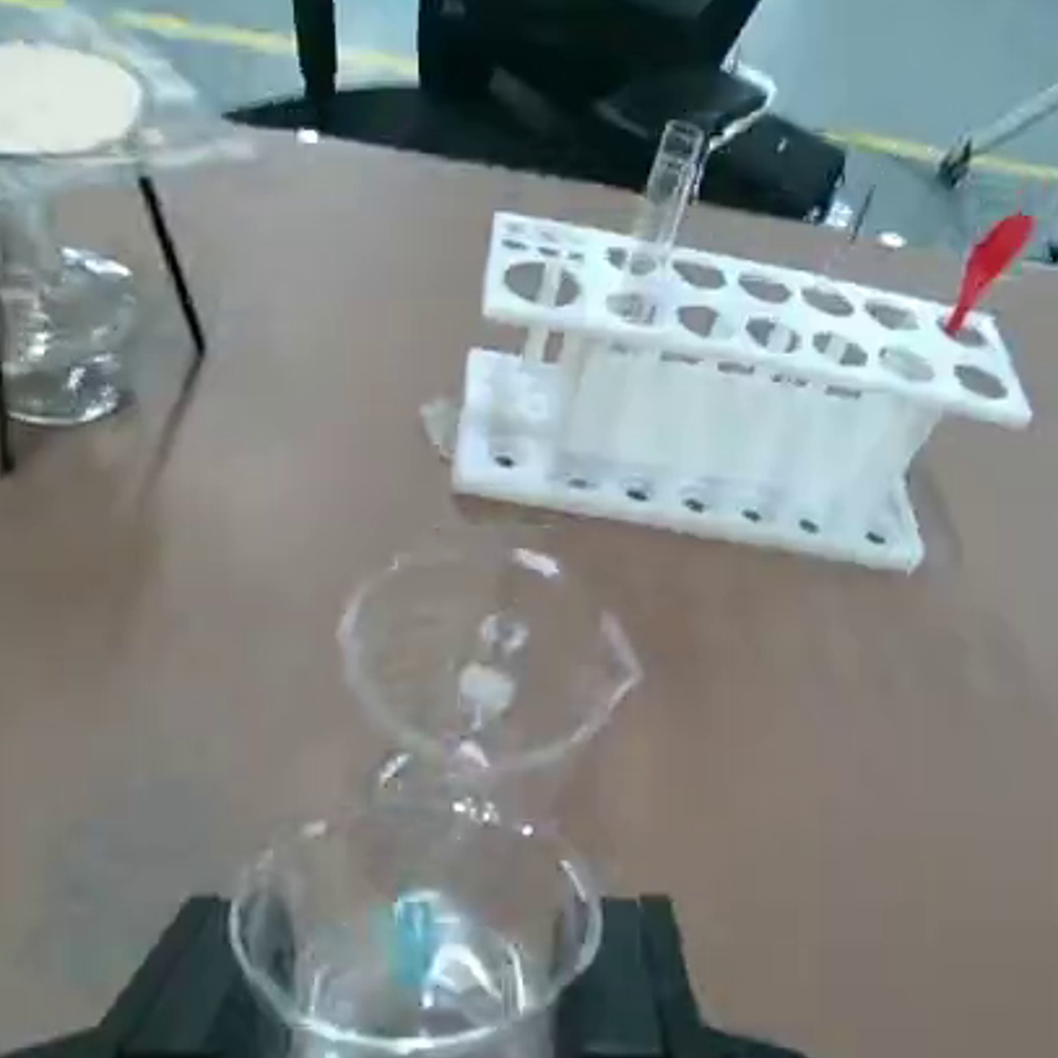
Does the white holed rack measure less than 200mm from side to side?
Yep
Tell me the distance from the camera to the white holed rack. Roughly is fine.
470mm
Work out how long the white holed rack is. Roughly is fine.
213mm
how far is it the round-topped stand located at column 11, row 105 to the white holed rack located at column 687, row 479
Roughly is fine.
308mm
